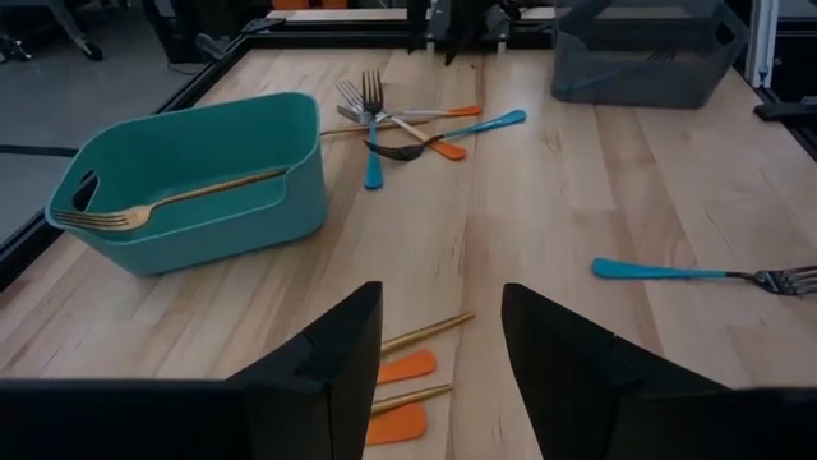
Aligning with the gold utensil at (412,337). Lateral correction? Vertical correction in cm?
0.9 to the left; 11.3 down

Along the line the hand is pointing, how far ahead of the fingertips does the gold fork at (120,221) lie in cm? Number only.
21.2

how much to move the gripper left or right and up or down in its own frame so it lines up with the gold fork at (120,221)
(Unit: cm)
24.2 to the left; 4.7 down

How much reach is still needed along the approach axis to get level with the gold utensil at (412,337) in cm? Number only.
15.3

